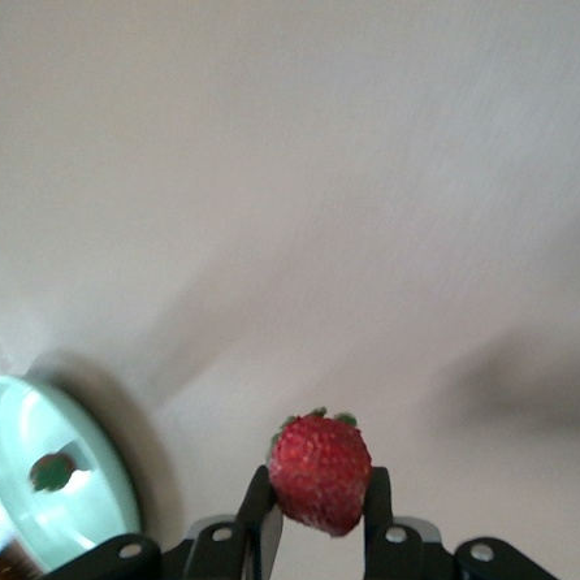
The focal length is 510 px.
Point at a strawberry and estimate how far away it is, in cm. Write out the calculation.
Pixel: (319, 474)
Endpoints: (305, 525), (330, 417)
Size in the image = sqrt((330 - 305)**2 + (525 - 417)**2) = 111 px
Actual size ~ 3.0 cm
Distance = focal length * actual size / size in the image = 510 * 3.0 / 111 = 13.8 cm
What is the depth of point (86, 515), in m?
0.434
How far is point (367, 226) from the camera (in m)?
0.226
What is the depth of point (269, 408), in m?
0.289
